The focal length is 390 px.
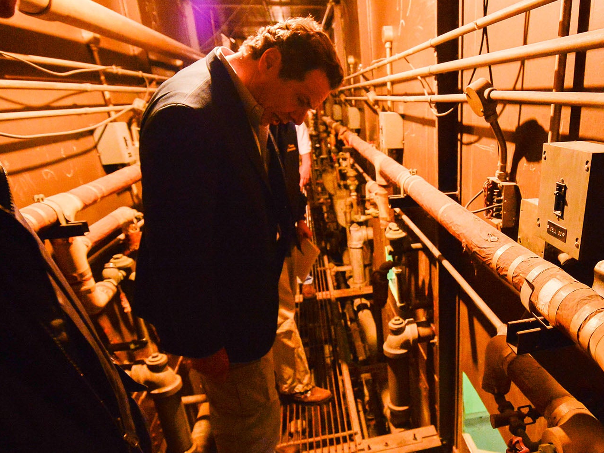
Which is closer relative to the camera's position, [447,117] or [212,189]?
[212,189]

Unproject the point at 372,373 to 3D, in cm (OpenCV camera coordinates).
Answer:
(82, 169, 414)

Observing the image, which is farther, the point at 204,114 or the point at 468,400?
the point at 468,400

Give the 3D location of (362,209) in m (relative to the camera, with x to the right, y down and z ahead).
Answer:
(1.01, -0.23, 6.14)

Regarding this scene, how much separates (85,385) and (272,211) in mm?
1338

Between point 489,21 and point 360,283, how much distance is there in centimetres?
436

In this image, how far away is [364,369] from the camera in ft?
12.8

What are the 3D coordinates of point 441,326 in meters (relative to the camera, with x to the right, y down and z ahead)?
(1.04, 0.74, 2.65)

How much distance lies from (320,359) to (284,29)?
343 centimetres

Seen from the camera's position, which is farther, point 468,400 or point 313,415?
point 468,400

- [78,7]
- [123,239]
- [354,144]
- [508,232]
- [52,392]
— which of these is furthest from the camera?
[354,144]

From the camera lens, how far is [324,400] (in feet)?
10.7

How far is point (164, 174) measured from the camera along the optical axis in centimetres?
154

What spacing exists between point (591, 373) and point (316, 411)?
106 inches

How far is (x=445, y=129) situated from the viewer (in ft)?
7.65

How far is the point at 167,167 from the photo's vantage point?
1534 mm

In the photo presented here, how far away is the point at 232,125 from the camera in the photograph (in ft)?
5.56

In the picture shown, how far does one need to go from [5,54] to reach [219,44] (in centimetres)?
914

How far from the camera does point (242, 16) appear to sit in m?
10.6

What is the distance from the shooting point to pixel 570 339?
91 centimetres

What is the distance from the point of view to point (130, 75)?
4.93 meters

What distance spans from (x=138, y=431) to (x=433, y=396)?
2622mm

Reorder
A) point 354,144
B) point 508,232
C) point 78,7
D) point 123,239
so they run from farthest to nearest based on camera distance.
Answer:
point 354,144, point 123,239, point 78,7, point 508,232
